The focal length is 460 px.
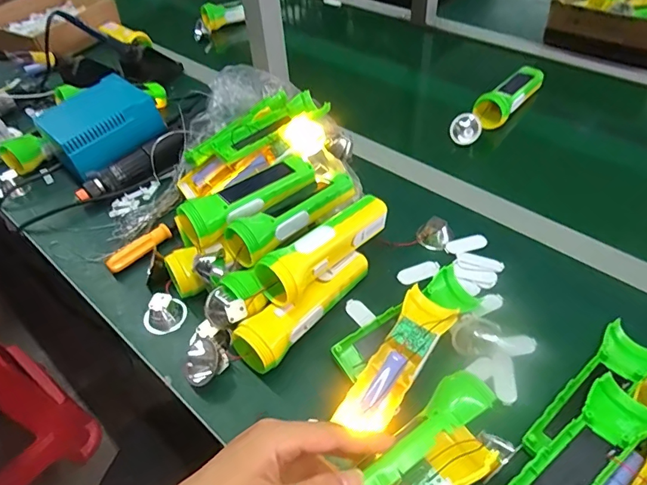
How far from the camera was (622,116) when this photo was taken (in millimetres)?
893

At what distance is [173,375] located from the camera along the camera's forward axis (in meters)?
0.456

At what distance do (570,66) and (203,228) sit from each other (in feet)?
2.861

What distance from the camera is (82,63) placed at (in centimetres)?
83.7

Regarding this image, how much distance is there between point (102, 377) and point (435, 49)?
1.200 meters

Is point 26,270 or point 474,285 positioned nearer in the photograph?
point 474,285

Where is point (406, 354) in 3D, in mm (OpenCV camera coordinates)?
(75, 102, 418)

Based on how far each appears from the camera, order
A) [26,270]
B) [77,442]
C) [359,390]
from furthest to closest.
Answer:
1. [26,270]
2. [77,442]
3. [359,390]

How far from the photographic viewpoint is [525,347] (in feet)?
1.471

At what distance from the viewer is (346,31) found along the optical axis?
1.334 meters

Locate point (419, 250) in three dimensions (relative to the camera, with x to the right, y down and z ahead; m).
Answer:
(0.118, 0.010, 0.565)

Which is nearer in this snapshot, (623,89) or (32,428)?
(623,89)

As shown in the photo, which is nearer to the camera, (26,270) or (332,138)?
(332,138)

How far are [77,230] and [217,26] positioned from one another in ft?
2.260

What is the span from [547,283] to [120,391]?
1.163 meters

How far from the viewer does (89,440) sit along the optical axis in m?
1.226

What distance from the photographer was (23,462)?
107.0 centimetres

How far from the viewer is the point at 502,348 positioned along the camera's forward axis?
0.447m

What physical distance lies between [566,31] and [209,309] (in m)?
0.862

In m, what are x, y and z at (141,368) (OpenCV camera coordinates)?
(-0.500, 0.345, 1.266)

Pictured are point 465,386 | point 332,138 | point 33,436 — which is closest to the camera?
point 465,386

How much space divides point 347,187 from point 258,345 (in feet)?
0.722

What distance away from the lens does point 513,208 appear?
56.3 cm
